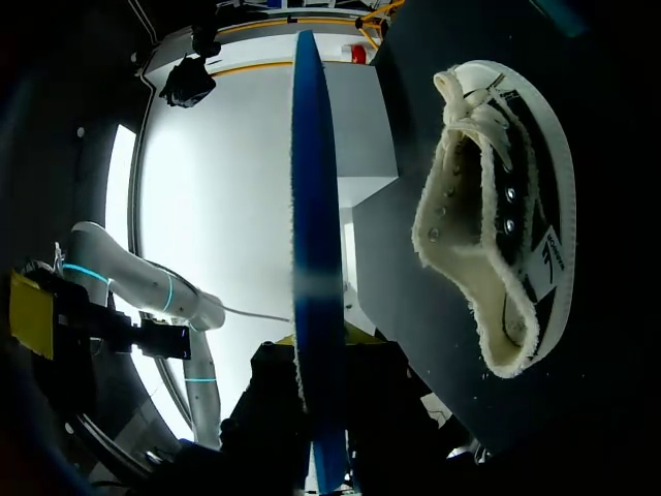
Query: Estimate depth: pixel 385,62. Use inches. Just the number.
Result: 12.7
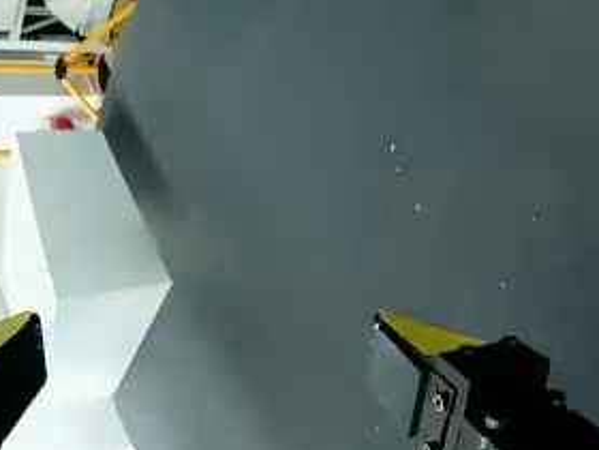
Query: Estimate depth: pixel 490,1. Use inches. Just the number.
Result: 8.6
